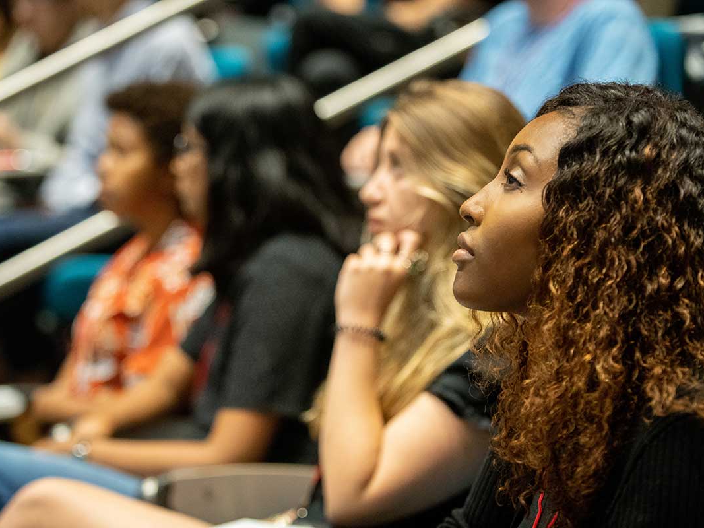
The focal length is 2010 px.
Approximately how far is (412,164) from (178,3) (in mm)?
3450

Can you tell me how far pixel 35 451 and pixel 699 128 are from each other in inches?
84.7

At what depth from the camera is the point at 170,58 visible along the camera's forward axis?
6.00 metres

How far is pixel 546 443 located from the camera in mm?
1645

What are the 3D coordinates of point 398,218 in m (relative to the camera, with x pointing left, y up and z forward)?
(-0.07, 0.06, 2.84)

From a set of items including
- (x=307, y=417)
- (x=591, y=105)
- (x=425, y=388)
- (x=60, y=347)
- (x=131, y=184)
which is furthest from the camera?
(x=60, y=347)

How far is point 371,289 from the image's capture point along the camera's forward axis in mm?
2704

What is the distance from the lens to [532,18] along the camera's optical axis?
3.88 m

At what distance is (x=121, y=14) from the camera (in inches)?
261

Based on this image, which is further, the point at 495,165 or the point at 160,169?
the point at 160,169

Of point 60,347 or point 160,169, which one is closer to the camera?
point 160,169

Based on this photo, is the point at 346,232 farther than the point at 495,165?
Yes

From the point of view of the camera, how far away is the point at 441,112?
2798 mm

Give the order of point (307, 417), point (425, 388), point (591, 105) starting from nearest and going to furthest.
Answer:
1. point (591, 105)
2. point (425, 388)
3. point (307, 417)

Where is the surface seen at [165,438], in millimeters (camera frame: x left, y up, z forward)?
(349, -327, 3764)

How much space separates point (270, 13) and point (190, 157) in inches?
169

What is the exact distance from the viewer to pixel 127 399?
12.8 ft

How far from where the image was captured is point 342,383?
2579mm

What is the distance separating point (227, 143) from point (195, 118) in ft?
0.43

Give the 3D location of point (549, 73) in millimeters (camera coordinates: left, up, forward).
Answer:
(-350, 336, 3542)

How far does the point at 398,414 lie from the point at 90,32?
167 inches

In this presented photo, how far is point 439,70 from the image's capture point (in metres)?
5.83

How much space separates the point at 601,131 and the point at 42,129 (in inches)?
198
